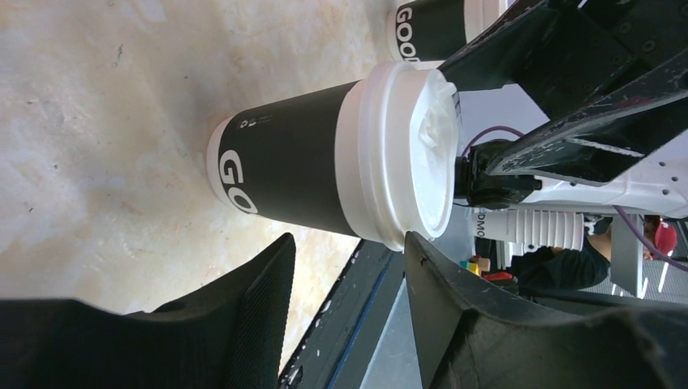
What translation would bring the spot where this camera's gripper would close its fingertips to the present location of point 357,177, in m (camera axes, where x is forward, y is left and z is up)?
(-0.006, -0.003, 0.026)

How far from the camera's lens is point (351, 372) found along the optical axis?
350mm

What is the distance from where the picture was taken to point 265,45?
0.784 ft

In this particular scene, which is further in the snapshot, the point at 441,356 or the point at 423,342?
the point at 423,342

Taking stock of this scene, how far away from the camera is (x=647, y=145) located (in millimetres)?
166

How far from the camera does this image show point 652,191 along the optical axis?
1.351ft

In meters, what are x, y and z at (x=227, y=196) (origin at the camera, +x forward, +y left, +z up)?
(0.201, 0.070, -0.001)

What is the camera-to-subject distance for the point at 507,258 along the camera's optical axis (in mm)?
1434

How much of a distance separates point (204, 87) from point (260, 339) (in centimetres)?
15.7

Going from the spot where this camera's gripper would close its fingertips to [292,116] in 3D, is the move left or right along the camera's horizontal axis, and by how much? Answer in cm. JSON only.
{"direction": "left", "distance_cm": 2.7}

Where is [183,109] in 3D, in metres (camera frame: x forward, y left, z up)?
(0.185, 0.088, 0.046)

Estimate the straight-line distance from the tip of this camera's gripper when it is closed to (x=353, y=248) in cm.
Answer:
21.1

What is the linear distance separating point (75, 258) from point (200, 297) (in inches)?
4.02

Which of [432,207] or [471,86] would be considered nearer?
[432,207]

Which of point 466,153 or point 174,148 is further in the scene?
point 466,153

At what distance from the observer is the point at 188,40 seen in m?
0.187

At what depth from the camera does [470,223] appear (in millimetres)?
909

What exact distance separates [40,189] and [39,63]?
48mm

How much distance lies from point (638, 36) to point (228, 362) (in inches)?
8.75

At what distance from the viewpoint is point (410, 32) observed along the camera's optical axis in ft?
1.324

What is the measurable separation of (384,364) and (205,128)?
1.159 ft

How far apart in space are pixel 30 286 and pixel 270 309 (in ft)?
0.337

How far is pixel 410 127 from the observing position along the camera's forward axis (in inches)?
5.25

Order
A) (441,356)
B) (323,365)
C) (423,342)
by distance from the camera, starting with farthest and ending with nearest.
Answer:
1. (323,365)
2. (423,342)
3. (441,356)

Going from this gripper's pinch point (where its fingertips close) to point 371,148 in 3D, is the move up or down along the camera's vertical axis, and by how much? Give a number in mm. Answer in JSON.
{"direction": "up", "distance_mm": 37}

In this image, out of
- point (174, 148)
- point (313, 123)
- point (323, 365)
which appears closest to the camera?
point (313, 123)

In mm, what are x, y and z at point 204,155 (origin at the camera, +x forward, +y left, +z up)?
(198, 83, 22)
